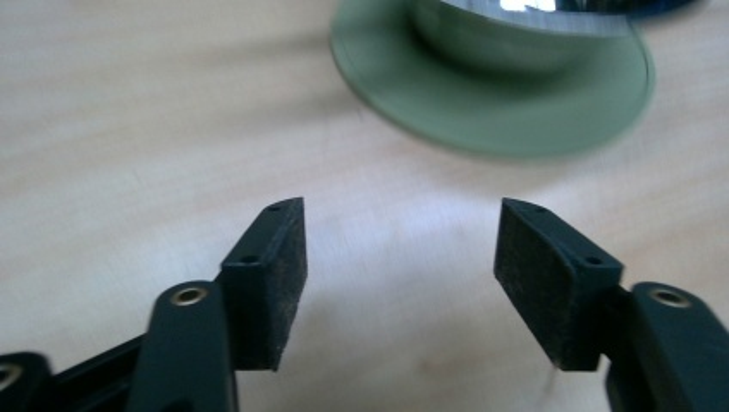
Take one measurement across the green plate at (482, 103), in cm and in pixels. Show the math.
Actual size ≈ 14.0 cm
Edge pixels: (335, 60), (643, 106)
Apparent size = √((643 - 335)² + (106 - 60)²) = 311 px
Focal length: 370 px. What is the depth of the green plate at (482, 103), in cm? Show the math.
Depth = focal length · actual size / apparent size = 370 · 14.0 / 311 = 16.7 cm
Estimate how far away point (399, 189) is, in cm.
14.1
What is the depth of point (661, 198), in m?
0.145
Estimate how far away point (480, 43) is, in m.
0.145
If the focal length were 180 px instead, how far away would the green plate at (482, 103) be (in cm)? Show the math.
Depth = focal length · actual size / apparent size = 180 · 14.0 / 311 = 8.1 cm
